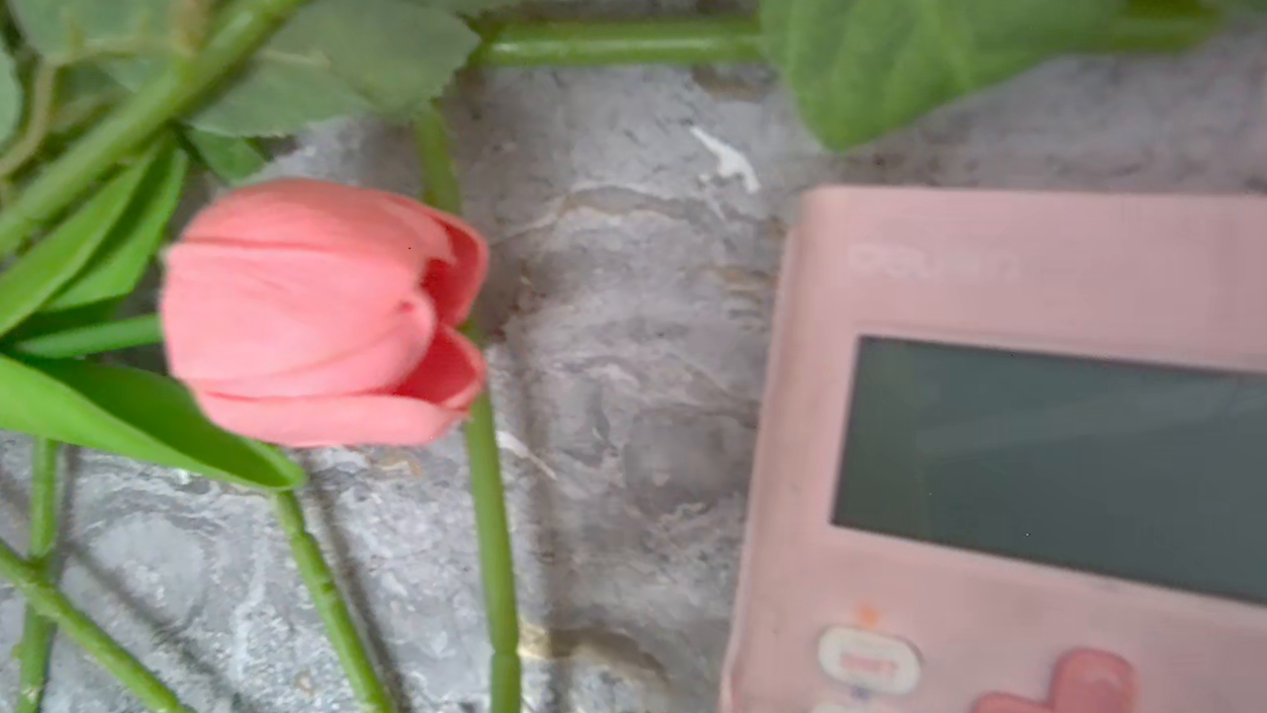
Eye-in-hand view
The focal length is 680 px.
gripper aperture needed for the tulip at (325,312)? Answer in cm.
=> about 4.3cm
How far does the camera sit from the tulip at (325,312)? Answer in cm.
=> about 9.1cm
